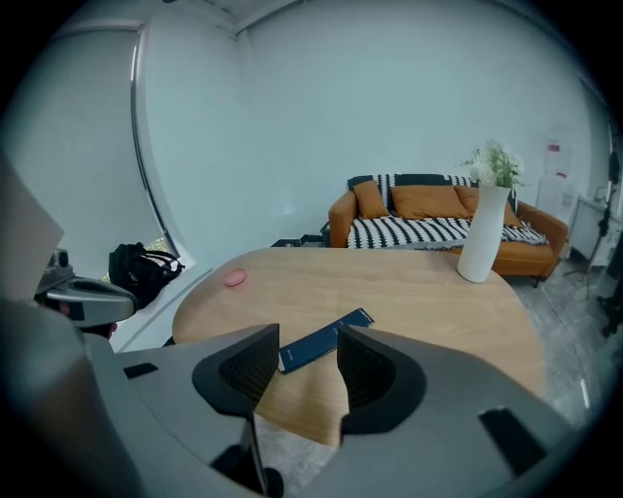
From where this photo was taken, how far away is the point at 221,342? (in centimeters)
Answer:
6.6 cm.
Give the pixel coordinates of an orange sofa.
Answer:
428,219
